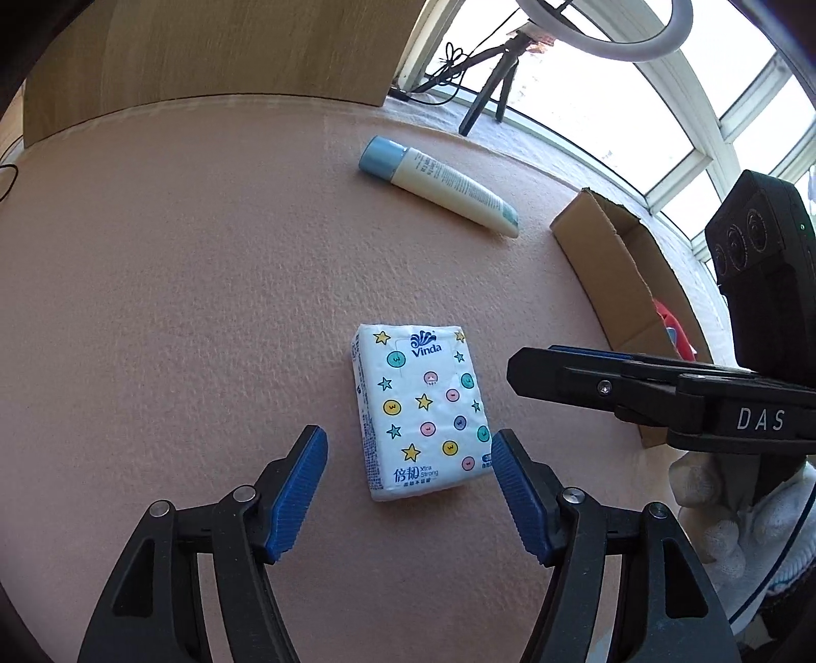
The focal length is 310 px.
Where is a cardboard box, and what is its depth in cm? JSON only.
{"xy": [612, 281], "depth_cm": 24.0}
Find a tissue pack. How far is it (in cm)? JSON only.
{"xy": [421, 415], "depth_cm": 12.5}
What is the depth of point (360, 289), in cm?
17.5
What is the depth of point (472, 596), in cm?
12.0
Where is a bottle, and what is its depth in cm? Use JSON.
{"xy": [438, 186], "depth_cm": 21.8}
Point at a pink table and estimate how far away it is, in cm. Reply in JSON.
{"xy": [178, 305], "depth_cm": 12.9}
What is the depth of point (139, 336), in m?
0.11
